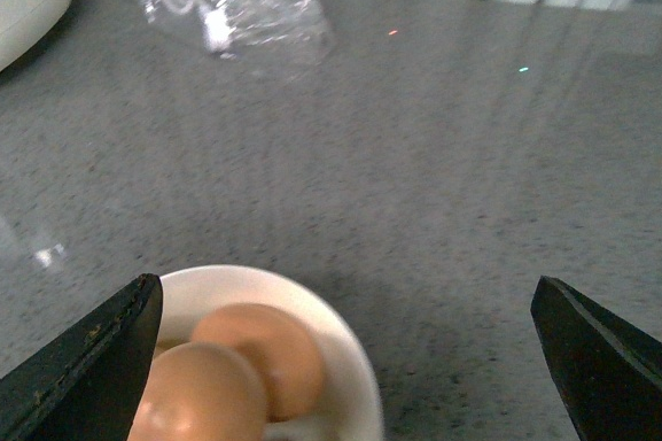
How much should the end effector move right or left, up or down, and forward or back to get to the white bowl located at (344, 427), in millimeters? No need to be exact.
I'd say 7 mm to the right, 87 mm down and 22 mm forward.
